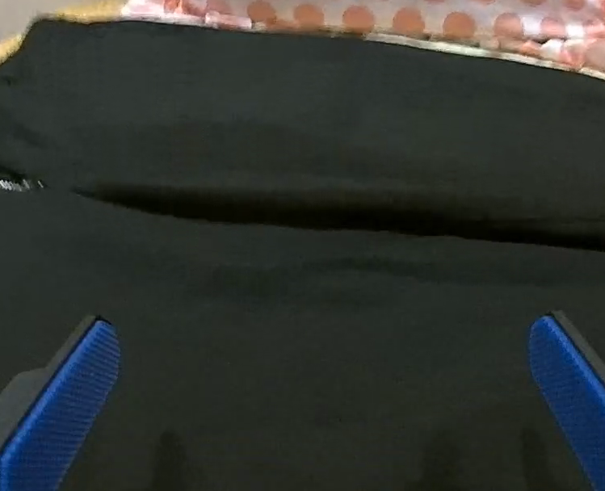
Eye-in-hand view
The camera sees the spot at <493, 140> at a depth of 0.232 m.
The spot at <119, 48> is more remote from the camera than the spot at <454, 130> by 0.111 m.
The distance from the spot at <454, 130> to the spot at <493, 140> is 0.021 m.
